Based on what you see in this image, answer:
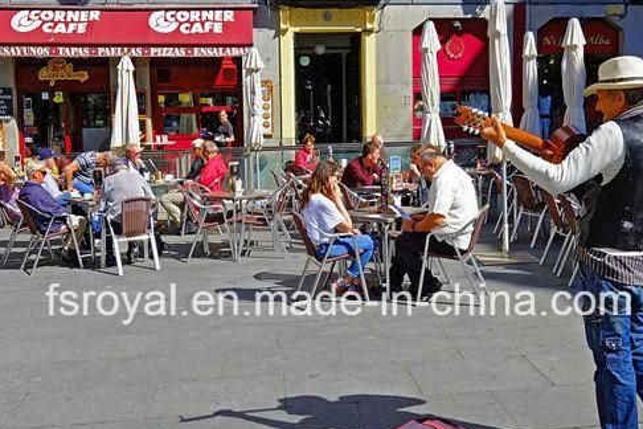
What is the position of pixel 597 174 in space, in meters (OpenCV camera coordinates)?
(1.20, -0.18, 3.34)

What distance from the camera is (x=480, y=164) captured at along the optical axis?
511 inches

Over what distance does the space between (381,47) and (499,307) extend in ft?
38.1

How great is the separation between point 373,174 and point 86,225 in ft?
12.9

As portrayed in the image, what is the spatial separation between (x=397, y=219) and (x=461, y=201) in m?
0.73

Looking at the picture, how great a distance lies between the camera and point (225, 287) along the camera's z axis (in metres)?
7.87

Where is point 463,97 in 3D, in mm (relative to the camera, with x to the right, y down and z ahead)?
(3398, -2796, 18273)

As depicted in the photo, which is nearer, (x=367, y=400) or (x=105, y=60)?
(x=367, y=400)

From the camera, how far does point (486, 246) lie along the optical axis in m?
9.91

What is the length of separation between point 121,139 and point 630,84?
10.5 meters

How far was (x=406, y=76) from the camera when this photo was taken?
17.6 metres

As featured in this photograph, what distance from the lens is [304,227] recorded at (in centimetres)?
701

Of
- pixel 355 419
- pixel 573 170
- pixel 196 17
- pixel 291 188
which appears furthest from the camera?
pixel 196 17

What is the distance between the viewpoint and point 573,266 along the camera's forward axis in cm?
810

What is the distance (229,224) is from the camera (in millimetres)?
9813

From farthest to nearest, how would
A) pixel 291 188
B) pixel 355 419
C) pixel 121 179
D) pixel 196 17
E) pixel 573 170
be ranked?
1. pixel 196 17
2. pixel 291 188
3. pixel 121 179
4. pixel 355 419
5. pixel 573 170

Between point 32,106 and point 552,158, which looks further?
point 32,106

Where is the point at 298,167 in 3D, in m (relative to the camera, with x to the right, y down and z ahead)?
(-0.36, -0.74, 12.04)

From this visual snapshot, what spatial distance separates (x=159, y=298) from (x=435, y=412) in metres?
3.80

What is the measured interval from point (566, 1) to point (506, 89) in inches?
272

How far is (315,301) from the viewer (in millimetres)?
7142

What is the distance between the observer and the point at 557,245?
972 cm

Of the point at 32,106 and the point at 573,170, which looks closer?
the point at 573,170
